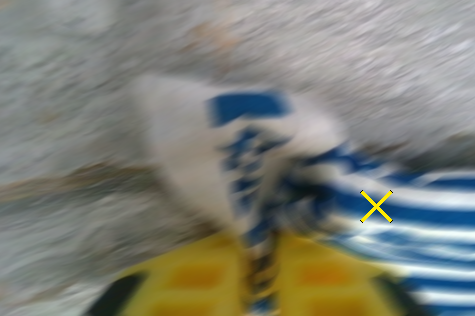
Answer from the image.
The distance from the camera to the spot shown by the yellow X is 0.080 meters.
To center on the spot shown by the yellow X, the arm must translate right.
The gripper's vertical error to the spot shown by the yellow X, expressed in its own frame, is 0.019 meters up.
